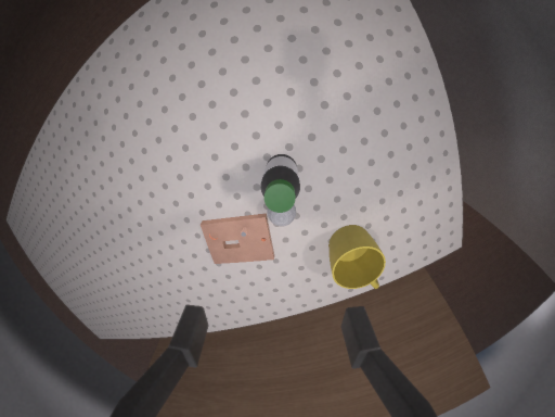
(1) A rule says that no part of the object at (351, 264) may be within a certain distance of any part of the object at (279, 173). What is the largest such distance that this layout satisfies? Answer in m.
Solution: Roughly 0.103 m.
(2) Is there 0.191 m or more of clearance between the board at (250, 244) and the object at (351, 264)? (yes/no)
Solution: No.
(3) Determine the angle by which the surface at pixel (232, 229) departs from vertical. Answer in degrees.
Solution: Roughly 90 deg.
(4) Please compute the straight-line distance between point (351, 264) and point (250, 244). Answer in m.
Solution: Roughly 0.169 m.
